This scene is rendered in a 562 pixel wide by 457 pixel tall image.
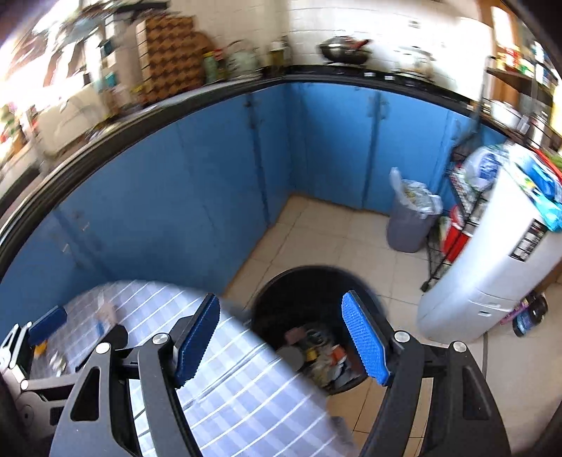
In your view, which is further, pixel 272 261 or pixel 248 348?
pixel 272 261

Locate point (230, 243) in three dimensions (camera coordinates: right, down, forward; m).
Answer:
(-0.207, 0.018, 0.878)

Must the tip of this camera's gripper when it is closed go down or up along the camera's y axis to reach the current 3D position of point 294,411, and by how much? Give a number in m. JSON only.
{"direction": "down", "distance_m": 0.135}

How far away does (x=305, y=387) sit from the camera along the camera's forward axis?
0.185 meters

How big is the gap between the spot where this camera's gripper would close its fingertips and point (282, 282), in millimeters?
243

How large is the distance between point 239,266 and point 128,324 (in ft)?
2.503

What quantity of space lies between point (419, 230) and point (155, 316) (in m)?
1.073

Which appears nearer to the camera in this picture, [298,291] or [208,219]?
[298,291]

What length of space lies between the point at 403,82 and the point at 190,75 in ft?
3.673

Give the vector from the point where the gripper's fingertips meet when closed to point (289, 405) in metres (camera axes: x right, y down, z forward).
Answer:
(0.007, 0.130, 0.040)

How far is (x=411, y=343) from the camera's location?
0.065 meters

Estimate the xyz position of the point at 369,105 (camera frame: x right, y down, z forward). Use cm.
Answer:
(41.7, -62.6, 81.1)

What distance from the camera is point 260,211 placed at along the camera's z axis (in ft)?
3.468

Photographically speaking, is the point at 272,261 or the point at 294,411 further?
the point at 272,261

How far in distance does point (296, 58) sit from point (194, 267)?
1532 millimetres

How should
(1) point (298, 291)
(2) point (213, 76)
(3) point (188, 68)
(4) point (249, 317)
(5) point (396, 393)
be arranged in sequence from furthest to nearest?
1. (2) point (213, 76)
2. (3) point (188, 68)
3. (1) point (298, 291)
4. (4) point (249, 317)
5. (5) point (396, 393)

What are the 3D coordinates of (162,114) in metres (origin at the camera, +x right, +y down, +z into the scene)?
(-0.289, -0.304, 0.404)

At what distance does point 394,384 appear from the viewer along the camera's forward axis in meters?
0.048

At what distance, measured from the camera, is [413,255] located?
1017 millimetres

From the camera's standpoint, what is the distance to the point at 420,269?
37.52 inches

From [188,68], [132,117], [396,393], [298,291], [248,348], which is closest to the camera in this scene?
[396,393]

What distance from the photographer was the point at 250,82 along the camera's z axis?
2.189 feet

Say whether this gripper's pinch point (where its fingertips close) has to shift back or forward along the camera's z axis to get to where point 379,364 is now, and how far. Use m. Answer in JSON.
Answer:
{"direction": "back", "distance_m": 0.065}

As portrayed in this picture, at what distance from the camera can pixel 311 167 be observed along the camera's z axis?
1.207 metres

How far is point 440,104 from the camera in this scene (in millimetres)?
642

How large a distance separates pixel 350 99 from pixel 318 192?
2.022 feet

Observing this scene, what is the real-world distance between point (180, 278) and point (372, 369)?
2.205 feet
